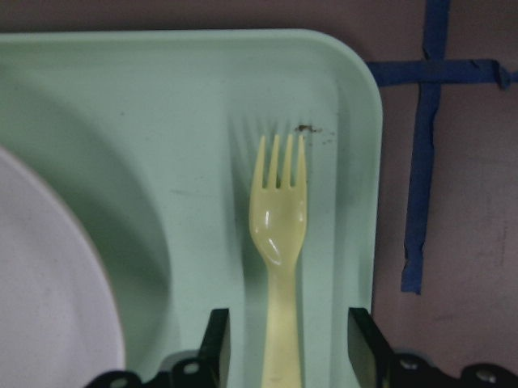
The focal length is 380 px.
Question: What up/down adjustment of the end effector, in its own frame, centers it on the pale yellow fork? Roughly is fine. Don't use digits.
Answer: two inches up

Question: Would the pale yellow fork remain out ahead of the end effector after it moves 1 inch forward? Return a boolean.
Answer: false

